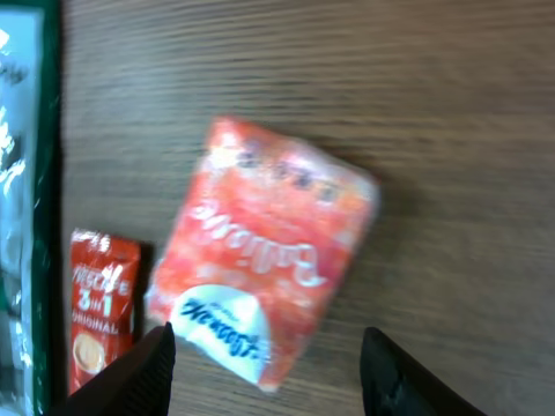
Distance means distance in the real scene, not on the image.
Please estimate how far point 376,118 lies from point 323,59.
=> Roughly 2.7 centimeters
Which is further off, point 538,224 or point 5,273?
=> Point 5,273
Compare point 448,216 with point 20,305: which one is closer to the camera?
=> Point 448,216
Need the closer of point 323,59 and point 89,340 to the camera.
=> Point 323,59
